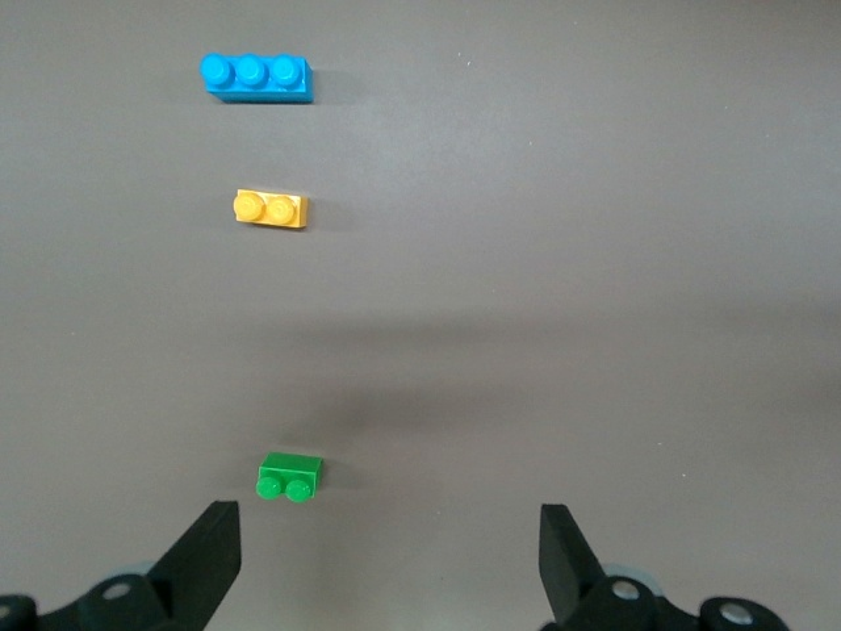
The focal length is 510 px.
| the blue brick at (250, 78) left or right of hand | left |
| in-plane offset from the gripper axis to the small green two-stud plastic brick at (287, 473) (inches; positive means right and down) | -6, 5 |
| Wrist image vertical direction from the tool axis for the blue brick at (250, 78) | up |
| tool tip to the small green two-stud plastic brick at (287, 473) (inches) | 17 |
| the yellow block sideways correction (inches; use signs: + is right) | -6 |
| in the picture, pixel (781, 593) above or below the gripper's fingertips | below |
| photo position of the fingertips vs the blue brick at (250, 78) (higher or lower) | lower |
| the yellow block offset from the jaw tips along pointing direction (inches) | 13 |
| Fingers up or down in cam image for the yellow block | up |
